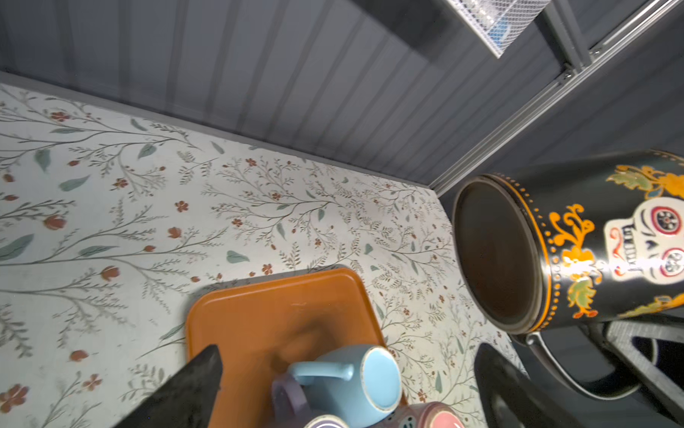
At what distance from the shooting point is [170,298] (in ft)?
0.972

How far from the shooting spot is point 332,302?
0.406 meters

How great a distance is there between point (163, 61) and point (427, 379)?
0.629 meters

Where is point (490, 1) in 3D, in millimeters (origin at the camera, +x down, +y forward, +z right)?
(-257, 323, 192)

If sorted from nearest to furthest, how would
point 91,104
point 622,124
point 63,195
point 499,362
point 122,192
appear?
point 499,362
point 63,195
point 122,192
point 91,104
point 622,124

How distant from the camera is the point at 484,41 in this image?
330 millimetres

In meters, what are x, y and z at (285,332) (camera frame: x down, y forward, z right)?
(0.147, 0.343, -0.074)

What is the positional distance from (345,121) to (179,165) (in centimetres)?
32.8

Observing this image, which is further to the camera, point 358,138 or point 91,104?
point 358,138

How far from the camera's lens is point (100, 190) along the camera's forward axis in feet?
1.032

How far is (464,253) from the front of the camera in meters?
0.193

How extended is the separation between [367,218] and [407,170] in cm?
28.5

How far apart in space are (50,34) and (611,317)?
1.984 ft

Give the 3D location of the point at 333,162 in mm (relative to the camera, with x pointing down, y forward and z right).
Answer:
(-119, 631, -20)

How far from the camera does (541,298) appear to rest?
0.129 meters

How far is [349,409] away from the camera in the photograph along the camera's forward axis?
261mm

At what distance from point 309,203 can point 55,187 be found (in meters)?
0.327

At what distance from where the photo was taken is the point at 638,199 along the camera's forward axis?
13.0cm

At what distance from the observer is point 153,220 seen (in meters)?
0.330

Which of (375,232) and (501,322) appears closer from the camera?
(501,322)

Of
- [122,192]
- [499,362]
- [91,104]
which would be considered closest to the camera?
[499,362]

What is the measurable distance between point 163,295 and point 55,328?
0.266ft

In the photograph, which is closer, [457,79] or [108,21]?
[108,21]
